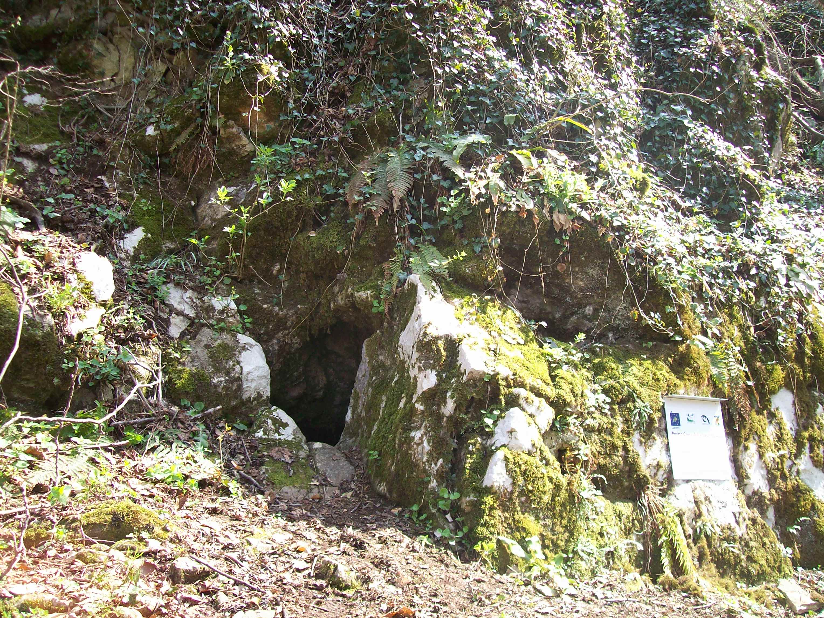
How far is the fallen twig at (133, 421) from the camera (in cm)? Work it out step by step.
Endpoints: (110, 423), (162, 416)
Actual size ~ 30.3 cm
Size in pixels = sqrt((162 - 110)**2 + (423 - 416)**2) = 52 px
Focal length ~ 860 px
Depth = focal length * actual size / size in pixels = 860 * 30.3 / 52 = 501.1 cm
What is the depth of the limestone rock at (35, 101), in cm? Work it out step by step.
Endpoints: (22, 99), (46, 101)
Actual size ~ 18.1 cm
Size in pixels = sqrt((46 - 22)**2 + (101 - 99)**2) = 24 px
Depth = focal length * actual size / size in pixels = 860 * 18.1 / 24 = 648.6 cm
